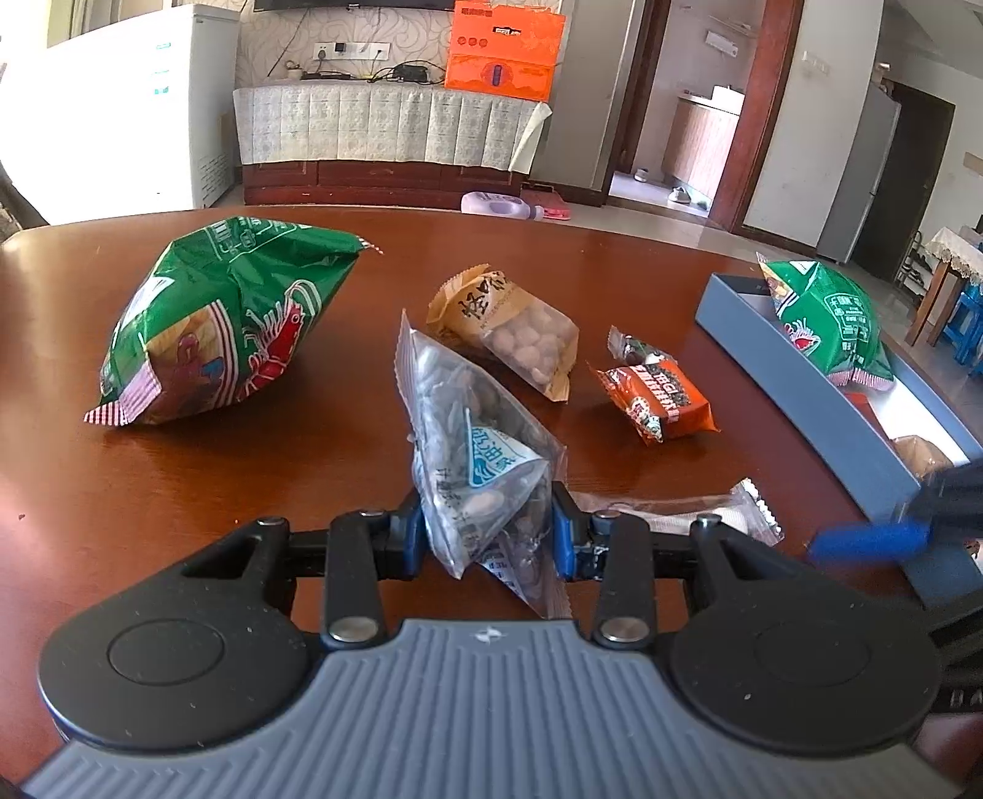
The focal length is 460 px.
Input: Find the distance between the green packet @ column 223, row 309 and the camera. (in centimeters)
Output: 14 cm.
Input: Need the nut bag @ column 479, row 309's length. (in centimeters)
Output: 8 cm.
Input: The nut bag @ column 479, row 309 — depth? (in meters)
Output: 0.22 m.
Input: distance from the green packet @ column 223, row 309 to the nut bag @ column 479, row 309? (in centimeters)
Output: 12 cm.
